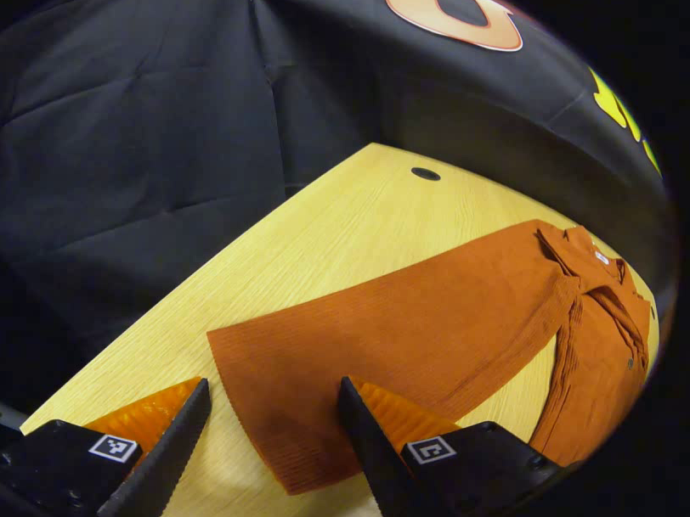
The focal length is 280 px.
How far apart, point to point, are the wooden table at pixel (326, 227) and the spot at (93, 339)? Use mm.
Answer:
Approx. 819 millimetres.
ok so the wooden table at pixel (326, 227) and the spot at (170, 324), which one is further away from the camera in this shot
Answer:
The wooden table at pixel (326, 227).
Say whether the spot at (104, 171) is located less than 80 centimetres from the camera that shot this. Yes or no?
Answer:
Yes.
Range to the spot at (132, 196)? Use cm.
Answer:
Approx. 42.2 centimetres.
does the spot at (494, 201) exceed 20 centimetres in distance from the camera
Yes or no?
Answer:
Yes.
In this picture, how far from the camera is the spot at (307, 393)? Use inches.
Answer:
Approx. 5.2 inches.
